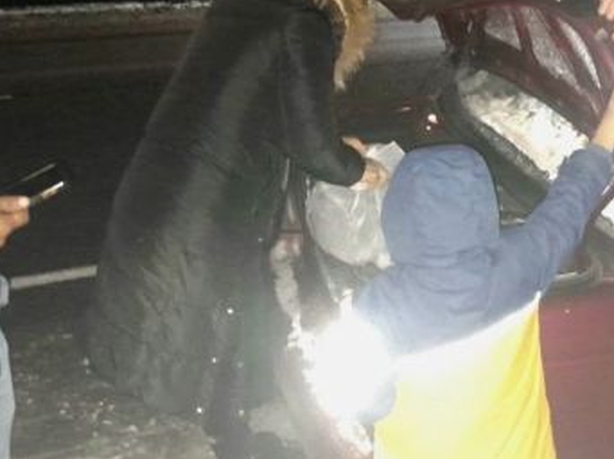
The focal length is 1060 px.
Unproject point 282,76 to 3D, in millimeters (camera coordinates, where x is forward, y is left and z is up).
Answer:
(3265, 73, 471)

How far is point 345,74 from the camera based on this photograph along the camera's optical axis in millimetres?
3619

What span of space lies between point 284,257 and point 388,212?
1.24 meters

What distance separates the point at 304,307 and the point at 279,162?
1.54ft

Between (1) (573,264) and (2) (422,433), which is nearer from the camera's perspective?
(2) (422,433)

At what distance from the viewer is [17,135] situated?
23.8 ft

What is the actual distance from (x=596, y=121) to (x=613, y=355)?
2.26 ft

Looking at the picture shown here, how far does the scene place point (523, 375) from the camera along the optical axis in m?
2.55

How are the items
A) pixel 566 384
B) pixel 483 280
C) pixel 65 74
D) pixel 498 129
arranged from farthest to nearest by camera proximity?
pixel 65 74 > pixel 498 129 > pixel 566 384 > pixel 483 280

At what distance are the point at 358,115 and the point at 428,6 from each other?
1193 mm

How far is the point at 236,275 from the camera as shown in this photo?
337 centimetres

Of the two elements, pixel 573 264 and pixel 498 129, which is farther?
pixel 498 129

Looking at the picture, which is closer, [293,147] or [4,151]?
[293,147]

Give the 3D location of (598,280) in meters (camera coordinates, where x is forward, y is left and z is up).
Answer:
(3.03, -0.85, -0.15)

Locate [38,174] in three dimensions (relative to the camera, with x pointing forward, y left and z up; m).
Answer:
(2.78, 0.68, 0.14)

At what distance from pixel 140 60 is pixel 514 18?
5.49 meters

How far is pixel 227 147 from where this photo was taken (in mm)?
3287

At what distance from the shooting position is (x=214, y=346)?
343 cm

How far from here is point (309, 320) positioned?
3318 millimetres

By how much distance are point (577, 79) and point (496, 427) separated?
1199 millimetres

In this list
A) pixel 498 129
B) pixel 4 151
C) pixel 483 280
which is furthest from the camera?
pixel 4 151

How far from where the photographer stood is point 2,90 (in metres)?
7.96

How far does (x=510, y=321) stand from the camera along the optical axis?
97.2 inches
